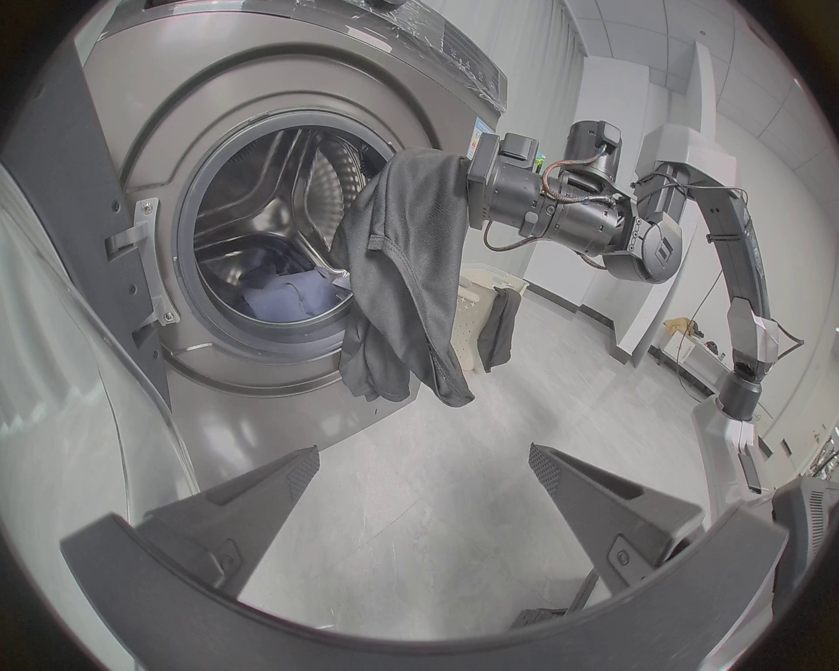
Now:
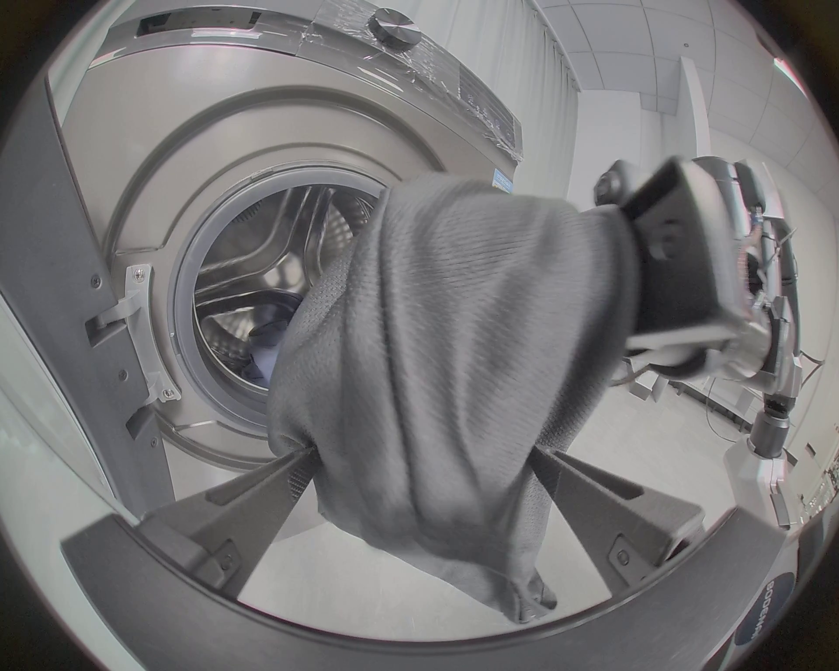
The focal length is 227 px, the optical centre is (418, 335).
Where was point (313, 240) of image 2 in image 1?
[301, 184]
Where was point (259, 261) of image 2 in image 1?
[248, 207]
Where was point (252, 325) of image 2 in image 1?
[241, 271]
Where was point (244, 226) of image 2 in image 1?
[234, 174]
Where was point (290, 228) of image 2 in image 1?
[278, 175]
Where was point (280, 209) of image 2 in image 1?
[268, 157]
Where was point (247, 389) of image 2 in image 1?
[239, 320]
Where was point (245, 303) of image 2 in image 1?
[234, 248]
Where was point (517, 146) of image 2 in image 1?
[500, 98]
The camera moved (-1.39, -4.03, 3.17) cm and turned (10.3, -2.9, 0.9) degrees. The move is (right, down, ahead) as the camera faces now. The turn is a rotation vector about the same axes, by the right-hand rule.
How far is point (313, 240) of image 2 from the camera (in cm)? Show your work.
In image 1: (301, 184)
Lens distortion: too large to triangulate
Depth ≈ 44.0 cm
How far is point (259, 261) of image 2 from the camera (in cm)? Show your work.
In image 1: (248, 207)
Lens distortion: too large to triangulate
Depth ≈ 38.5 cm
